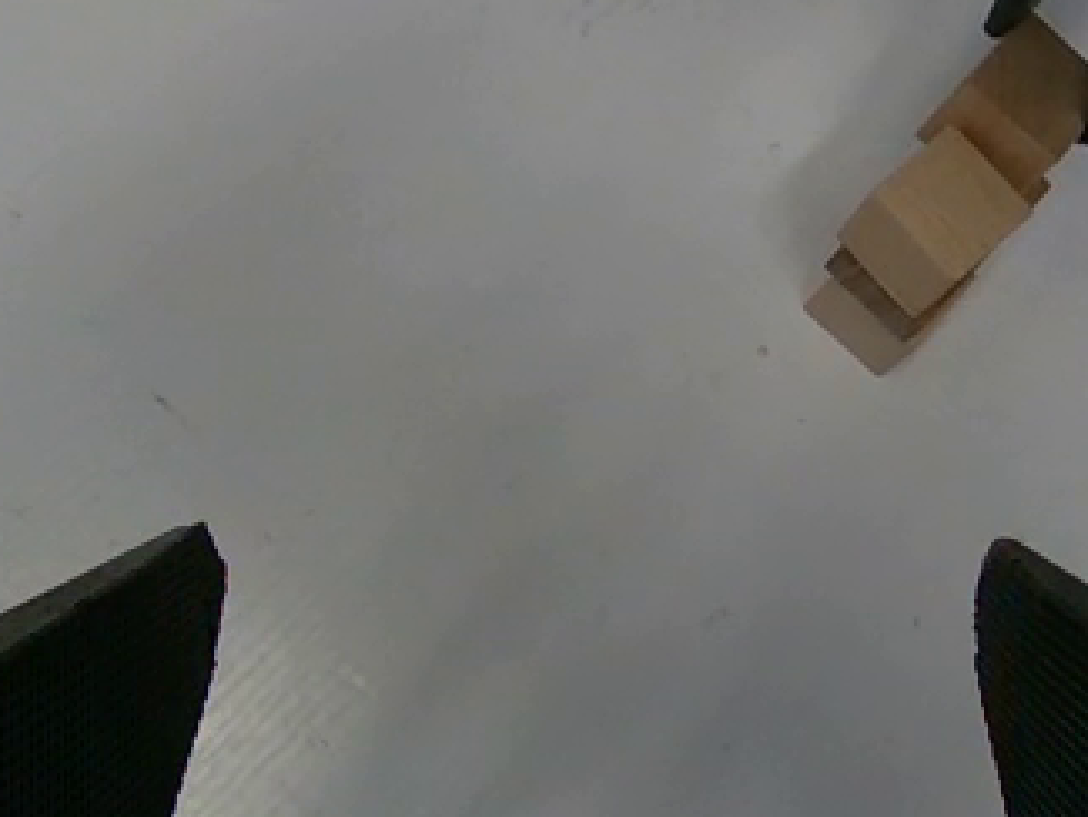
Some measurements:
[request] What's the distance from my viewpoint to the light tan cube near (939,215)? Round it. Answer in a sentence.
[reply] Relative to the camera, the light tan cube near (939,215) sits at a depth of 12 inches.
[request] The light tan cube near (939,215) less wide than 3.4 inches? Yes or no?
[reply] yes
